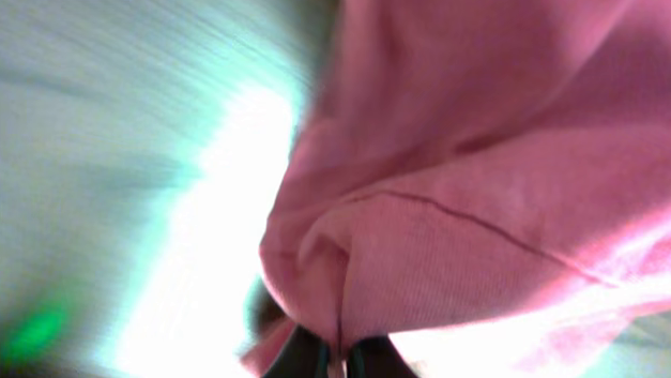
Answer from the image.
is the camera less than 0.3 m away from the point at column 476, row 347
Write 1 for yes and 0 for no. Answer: 1
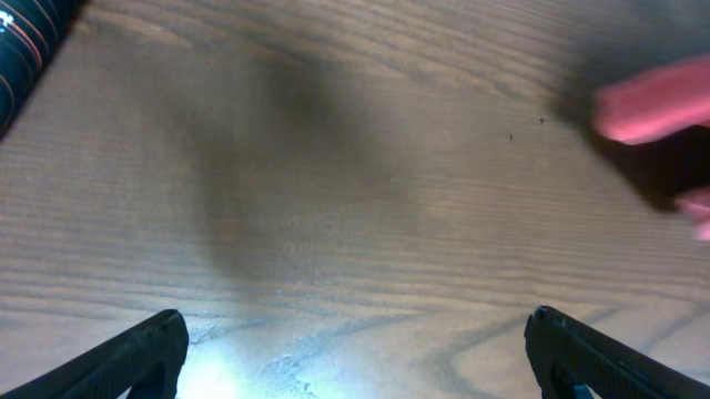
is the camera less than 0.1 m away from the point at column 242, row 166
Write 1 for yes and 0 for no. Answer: 0
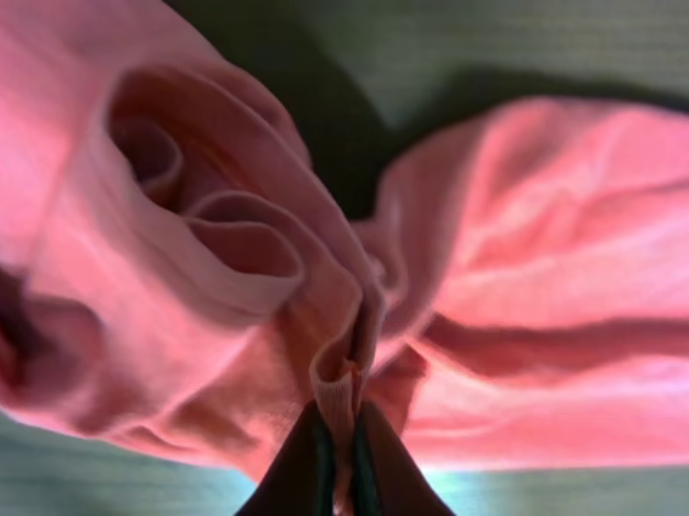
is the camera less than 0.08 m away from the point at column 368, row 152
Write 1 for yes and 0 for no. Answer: 0
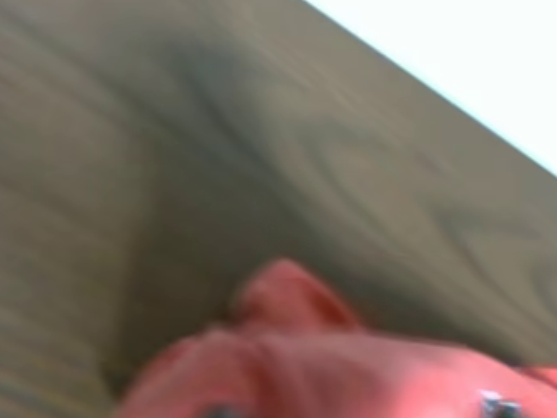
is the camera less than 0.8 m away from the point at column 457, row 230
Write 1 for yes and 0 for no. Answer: 1
